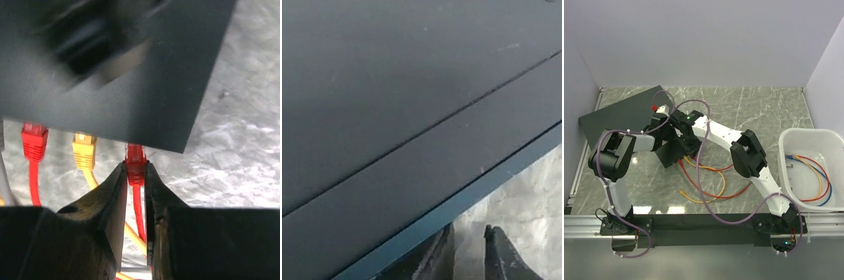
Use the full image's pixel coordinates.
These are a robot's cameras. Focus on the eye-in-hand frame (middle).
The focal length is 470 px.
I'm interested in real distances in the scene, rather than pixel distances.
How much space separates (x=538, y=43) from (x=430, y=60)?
29 mm

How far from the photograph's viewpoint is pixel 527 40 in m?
0.113

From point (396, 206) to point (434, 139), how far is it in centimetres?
1.7

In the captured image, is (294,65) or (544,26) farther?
(544,26)

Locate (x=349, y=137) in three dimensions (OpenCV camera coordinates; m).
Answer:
(-0.014, 0.000, 0.097)

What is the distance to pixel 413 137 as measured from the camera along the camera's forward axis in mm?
103

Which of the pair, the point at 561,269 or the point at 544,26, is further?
the point at 561,269

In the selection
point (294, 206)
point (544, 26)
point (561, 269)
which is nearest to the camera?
point (294, 206)

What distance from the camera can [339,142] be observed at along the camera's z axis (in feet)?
0.317

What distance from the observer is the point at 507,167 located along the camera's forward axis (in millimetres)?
112

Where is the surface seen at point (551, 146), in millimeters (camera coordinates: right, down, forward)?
(33, 2, 117)

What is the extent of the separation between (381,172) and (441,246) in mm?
34

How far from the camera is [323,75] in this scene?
0.096m

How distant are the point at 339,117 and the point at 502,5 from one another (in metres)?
0.046

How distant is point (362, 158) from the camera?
0.098m

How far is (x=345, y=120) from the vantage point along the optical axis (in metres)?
0.097

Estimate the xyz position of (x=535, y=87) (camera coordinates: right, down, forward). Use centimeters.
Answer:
(2.8, -1.3, 11.4)

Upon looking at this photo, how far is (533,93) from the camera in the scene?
114 mm

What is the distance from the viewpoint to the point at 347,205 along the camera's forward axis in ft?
0.317

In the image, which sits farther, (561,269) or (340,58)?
(561,269)

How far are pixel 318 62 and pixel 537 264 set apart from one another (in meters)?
0.110

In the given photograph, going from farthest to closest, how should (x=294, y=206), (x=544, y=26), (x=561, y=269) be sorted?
(x=561, y=269) > (x=544, y=26) > (x=294, y=206)

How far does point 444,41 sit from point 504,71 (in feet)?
0.054
